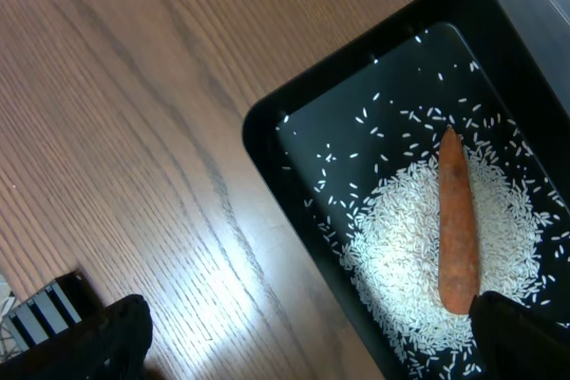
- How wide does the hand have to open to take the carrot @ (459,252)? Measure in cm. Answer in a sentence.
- For the carrot @ (459,252), the width is 2.3 cm.
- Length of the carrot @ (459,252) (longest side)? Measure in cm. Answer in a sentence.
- The real-world length of the carrot @ (459,252) comes to approximately 12.4 cm.
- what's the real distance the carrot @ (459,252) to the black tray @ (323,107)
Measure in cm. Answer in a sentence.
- The carrot @ (459,252) and the black tray @ (323,107) sit about 14.3 cm from each other.
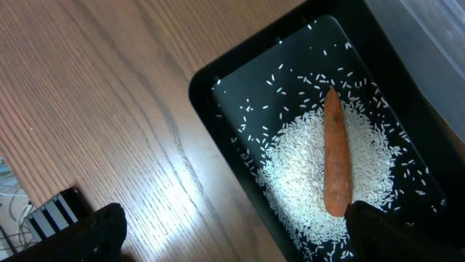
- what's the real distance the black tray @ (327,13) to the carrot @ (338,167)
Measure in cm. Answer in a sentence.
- The black tray @ (327,13) and the carrot @ (338,167) sit about 16.1 cm from each other.
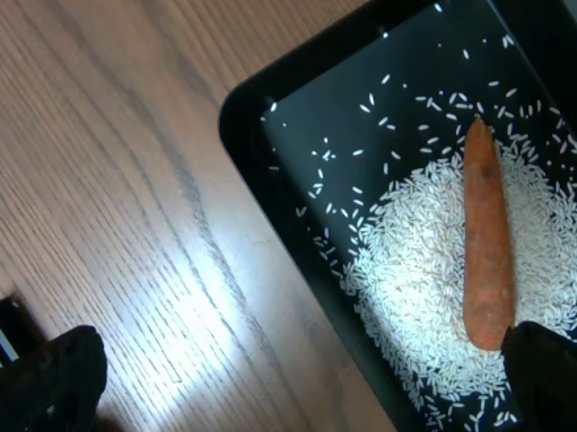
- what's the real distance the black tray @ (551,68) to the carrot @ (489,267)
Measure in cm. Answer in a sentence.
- The black tray @ (551,68) and the carrot @ (489,267) sit about 11.8 cm from each other.
